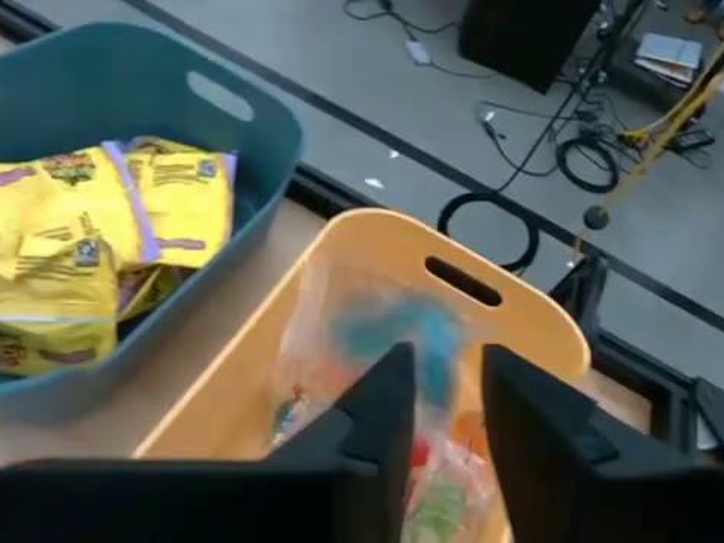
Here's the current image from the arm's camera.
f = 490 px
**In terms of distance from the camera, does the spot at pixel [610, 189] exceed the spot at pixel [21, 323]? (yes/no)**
yes

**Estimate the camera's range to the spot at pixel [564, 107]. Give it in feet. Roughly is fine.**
7

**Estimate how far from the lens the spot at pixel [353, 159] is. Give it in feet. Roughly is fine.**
5

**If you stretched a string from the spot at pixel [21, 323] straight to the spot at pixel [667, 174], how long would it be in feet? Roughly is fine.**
8

